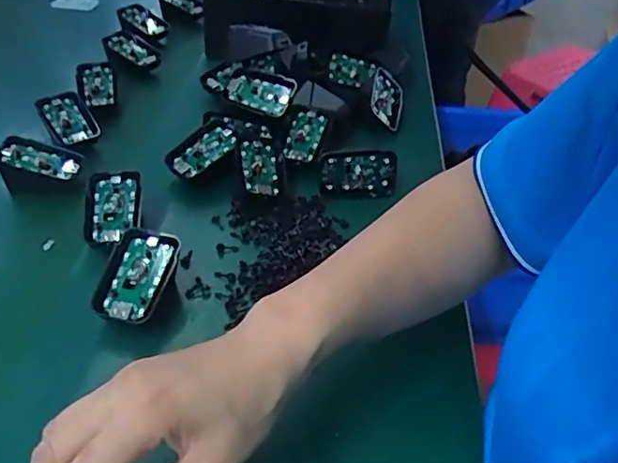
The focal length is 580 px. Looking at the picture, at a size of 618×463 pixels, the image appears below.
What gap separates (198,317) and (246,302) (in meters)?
0.04

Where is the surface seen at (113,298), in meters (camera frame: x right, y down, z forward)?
(-0.132, 0.045, 0.381)

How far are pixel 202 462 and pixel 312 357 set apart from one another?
2.76 inches

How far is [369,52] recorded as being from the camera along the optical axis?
68.2 centimetres

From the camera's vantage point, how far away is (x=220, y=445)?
0.25m

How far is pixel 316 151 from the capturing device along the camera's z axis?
1.808 feet

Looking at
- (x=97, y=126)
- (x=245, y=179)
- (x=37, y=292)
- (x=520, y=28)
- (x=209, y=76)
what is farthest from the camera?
(x=520, y=28)

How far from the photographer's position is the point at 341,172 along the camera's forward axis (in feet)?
1.70

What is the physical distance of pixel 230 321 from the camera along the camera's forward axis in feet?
1.31

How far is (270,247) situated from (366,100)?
22.7 centimetres

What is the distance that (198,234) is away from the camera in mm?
470

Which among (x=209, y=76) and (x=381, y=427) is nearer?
(x=381, y=427)

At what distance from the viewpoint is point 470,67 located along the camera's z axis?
1327mm

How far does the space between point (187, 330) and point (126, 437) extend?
166 mm

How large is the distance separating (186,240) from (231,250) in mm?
39

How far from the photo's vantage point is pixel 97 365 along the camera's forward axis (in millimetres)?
382

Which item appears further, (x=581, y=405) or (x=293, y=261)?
(x=293, y=261)

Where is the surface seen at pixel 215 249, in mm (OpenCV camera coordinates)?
(-74, 14, 453)

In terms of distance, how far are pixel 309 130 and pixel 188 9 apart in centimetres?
40.3

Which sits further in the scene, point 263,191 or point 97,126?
point 97,126

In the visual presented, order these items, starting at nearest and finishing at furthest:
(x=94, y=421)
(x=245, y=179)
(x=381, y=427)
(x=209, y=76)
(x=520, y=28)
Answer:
1. (x=94, y=421)
2. (x=381, y=427)
3. (x=245, y=179)
4. (x=209, y=76)
5. (x=520, y=28)

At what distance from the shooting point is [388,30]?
699mm

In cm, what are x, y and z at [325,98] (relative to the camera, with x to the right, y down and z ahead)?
(1.7, -13.4, 58.6)
